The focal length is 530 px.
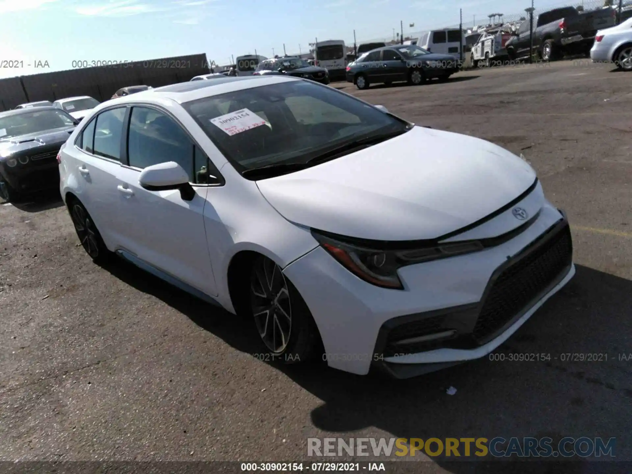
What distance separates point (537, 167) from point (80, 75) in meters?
35.5

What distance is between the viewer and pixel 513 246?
8.85ft

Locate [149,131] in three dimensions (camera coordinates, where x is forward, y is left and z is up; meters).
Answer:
(3.91, 1.22, 0.78)

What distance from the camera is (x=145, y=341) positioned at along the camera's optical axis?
3820 mm

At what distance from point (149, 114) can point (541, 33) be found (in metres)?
21.4

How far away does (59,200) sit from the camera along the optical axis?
8727 millimetres

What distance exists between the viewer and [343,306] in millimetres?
2564

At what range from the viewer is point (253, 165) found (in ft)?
10.6

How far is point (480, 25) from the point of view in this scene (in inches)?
2468

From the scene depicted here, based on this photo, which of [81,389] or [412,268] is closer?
[412,268]

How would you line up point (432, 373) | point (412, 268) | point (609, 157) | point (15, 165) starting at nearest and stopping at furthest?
point (412, 268), point (432, 373), point (609, 157), point (15, 165)

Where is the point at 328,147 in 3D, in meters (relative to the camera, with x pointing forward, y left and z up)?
(3.45, -0.08, 0.58)

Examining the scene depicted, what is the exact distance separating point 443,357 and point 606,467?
2.62ft

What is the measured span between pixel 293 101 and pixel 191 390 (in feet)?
7.26

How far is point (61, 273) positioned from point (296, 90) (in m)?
3.04

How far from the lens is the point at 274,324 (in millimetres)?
3143

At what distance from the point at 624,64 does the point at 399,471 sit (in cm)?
1485

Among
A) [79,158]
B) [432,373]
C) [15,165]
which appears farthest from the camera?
[15,165]

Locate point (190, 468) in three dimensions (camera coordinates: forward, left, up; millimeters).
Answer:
(2600, 613, -1135)

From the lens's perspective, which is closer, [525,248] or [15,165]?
[525,248]

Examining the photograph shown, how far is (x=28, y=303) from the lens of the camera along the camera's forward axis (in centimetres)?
474

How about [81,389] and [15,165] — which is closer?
[81,389]

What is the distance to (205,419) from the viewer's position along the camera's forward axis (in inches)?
115
